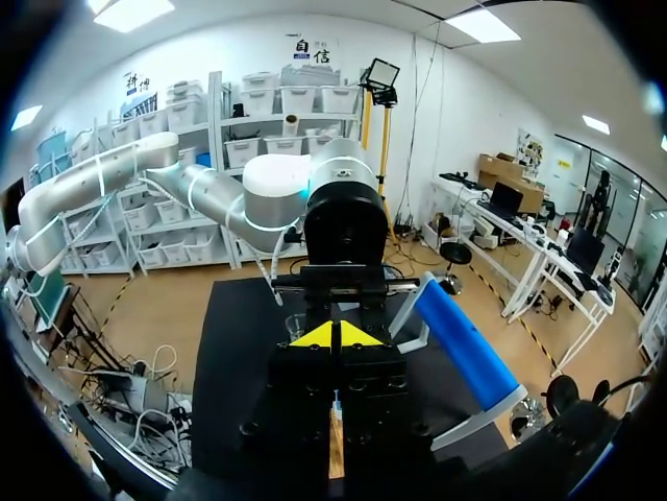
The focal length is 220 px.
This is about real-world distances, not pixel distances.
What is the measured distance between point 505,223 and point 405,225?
1461mm

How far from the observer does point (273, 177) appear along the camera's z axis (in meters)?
0.293

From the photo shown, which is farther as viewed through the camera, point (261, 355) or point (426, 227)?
point (426, 227)

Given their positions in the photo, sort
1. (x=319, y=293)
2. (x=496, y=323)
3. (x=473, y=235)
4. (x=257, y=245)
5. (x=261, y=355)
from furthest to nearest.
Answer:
(x=473, y=235)
(x=496, y=323)
(x=261, y=355)
(x=257, y=245)
(x=319, y=293)

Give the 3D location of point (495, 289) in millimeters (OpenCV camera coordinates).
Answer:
(1634, 469, 1823)

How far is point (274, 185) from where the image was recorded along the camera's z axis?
0.292 m

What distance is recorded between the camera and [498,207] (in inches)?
66.91

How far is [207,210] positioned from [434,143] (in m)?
2.766

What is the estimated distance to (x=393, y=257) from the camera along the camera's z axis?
2.348 meters

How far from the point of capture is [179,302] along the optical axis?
1533 millimetres

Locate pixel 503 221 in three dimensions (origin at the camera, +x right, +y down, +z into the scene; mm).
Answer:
(1390, -189, 1455)

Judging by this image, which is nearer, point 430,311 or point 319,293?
point 319,293

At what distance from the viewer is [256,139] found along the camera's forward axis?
1493 millimetres

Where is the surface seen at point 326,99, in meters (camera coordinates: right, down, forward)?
(-0.090, -1.135, 1.458)

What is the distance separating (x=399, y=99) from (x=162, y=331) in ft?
10.569

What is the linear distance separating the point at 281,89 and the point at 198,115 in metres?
0.808

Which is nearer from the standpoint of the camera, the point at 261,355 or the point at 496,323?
the point at 261,355

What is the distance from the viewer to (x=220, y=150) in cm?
145.3

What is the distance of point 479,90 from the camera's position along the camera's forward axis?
2.078 meters

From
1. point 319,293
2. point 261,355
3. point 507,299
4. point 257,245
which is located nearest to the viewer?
point 319,293

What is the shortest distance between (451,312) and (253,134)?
210.3 centimetres

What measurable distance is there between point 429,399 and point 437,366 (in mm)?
101

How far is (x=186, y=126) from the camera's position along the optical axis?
4.235ft
